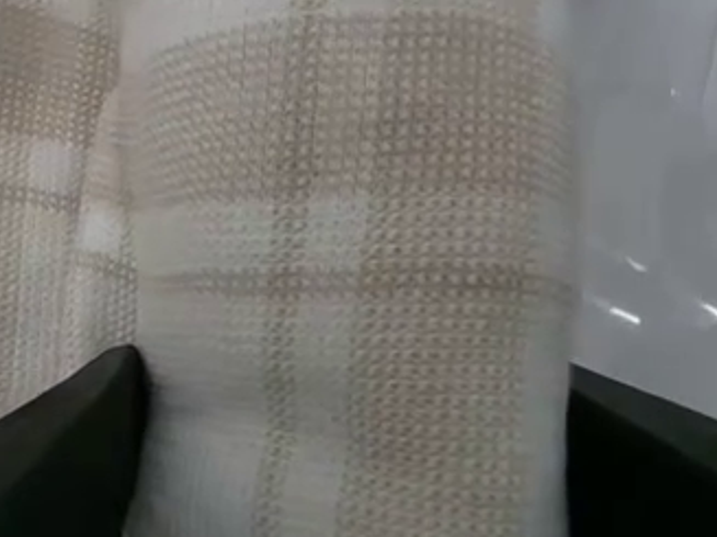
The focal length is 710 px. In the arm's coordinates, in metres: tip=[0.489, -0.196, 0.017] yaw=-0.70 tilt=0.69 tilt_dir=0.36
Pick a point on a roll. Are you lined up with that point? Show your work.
Roll: pixel (360, 310)
Spot straight below the gripper: (321, 394)
Error right in the image ≈ -0.010 m, ignoring height (the point only appears right of the landing spot because of the viewpoint)
Error up in the image ≈ 0.007 m
Image right, in the arm's axes = (cos(yaw), sin(yaw)) = (cos(-0.70), sin(-0.70)) = (0.765, -0.644)
Image up, in the arm's axes = (-sin(yaw), cos(yaw)) = (0.644, 0.765)
Move = error right * image right + error up * image up = -0.010 * (0.765, -0.644) + 0.007 * (0.644, 0.765) = (-0.003, 0.012) m
Target = tip + move = (0.489, -0.196) + (-0.003, 0.012) = (0.486, -0.184) m
Distance to move = sqrt((-0.003)^2 + 0.012^2) = 0.012 m
Lined up (within 0.02 m)? 0.012 < 0.02, so yes
